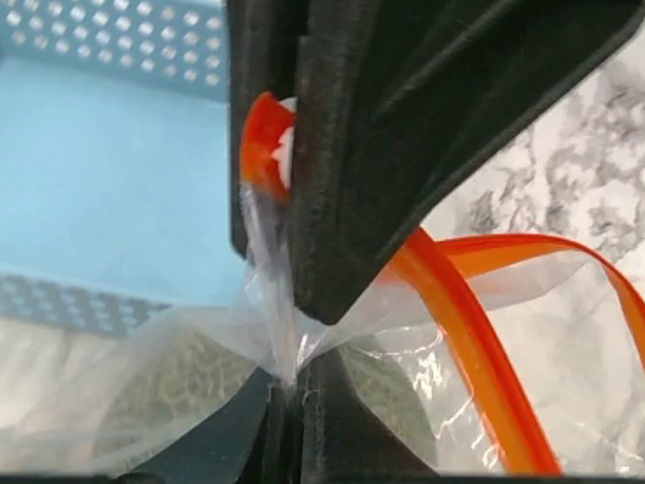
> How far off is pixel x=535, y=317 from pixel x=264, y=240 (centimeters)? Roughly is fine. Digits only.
37
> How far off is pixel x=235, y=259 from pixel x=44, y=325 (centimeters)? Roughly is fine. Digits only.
12
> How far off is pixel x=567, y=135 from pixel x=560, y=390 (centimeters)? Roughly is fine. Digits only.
22
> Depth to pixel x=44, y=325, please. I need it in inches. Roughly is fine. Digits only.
16
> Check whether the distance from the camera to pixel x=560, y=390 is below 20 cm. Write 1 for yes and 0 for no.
0
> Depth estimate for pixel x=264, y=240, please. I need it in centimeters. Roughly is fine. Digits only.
12
